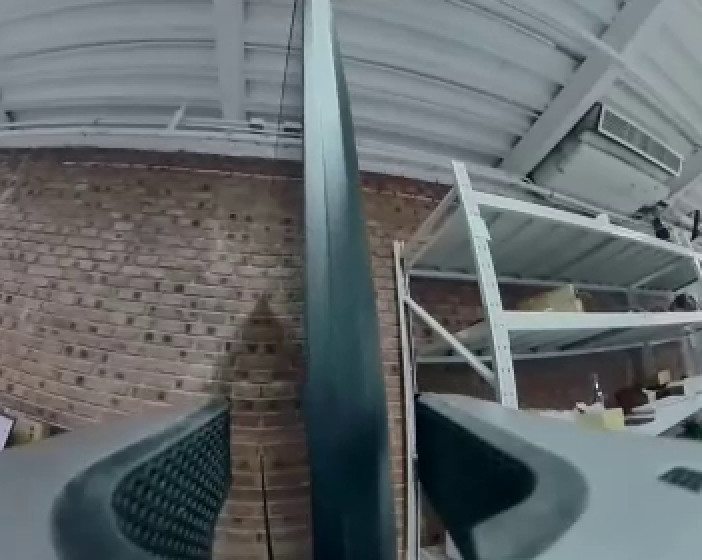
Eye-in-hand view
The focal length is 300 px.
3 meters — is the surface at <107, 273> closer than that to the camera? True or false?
True.
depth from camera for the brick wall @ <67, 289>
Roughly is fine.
Approx. 1.08 meters.
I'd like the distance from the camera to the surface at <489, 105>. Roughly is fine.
Approx. 1.69 meters.
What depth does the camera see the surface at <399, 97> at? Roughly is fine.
Approx. 1.66 meters.
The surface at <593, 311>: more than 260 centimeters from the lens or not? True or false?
False.
